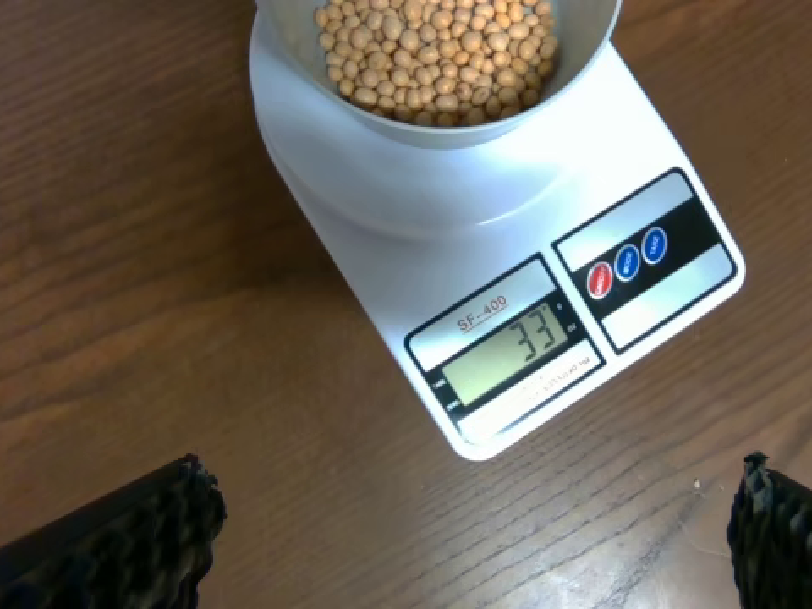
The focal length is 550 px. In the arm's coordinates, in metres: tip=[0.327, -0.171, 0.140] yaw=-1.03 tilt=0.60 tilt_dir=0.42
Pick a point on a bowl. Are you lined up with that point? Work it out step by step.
Bowl: pixel (586, 31)
Spot straight below the gripper: (451, 433)
Error right in the image ~ 0.044 m
Error up in the image ~ 0.144 m
Image right, in the arm's axes = (cos(yaw), sin(yaw)) = (cos(-1.03), sin(-1.03)) = (0.515, -0.857)
Image up, in the arm's axes = (-sin(yaw), cos(yaw)) = (0.857, 0.515)
Move = error right * image right + error up * image up = 0.044 * (0.515, -0.857) + 0.144 * (0.857, 0.515) = (0.146, 0.036) m
New position = tip + move = (0.327, -0.171) + (0.146, 0.036) = (0.473, -0.135) m
Distance to move = sqrt(0.146**2 + 0.036**2) = 0.150 m
Lined up (within 0.02 m)? 0.150 >= 0.02, so no
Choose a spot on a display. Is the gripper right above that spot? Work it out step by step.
Display: pixel (530, 337)
Spot straight below the gripper: (451, 433)
Error right in the image ~ 0.031 m
Error up in the image ~ 0.038 m
Image right, in the arm's axes = (cos(yaw), sin(yaw)) = (cos(-1.03), sin(-1.03)) = (0.515, -0.857)
Image up, in the arm's axes = (-sin(yaw), cos(yaw)) = (0.857, 0.515)
Move = error right * image right + error up * image up = 0.031 * (0.515, -0.857) + 0.038 * (0.857, 0.515) = (0.049, -0.007) m
New position = tip + move = (0.327, -0.171) + (0.049, -0.007) = (0.376, -0.178) m
Distance to move = sqrt(0.049**2 + (-0.007)**2) = 0.049 m
Lined up (within 0.02 m)? 0.049 >= 0.02, so no
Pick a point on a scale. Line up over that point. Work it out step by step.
Scale: pixel (533, 247)
Spot straight below the gripper: (451, 433)
Error right in the image ~ 0.032 m
Error up in the image ~ 0.075 m
Image right, in the arm's axes = (cos(yaw), sin(yaw)) = (cos(-1.03), sin(-1.03)) = (0.515, -0.857)
Image up, in the arm's axes = (-sin(yaw), cos(yaw)) = (0.857, 0.515)
Move = error right * image right + error up * image up = 0.032 * (0.515, -0.857) + 0.075 * (0.857, 0.515) = (0.081, 0.011) m
New position = tip + move = (0.327, -0.171) + (0.081, 0.011) = (0.408, -0.160) m
Distance to move = sqrt(0.081**2 + 0.011**2) = 0.082 m
Lined up already (within 0.02 m)? 0.082 >= 0.02, so no
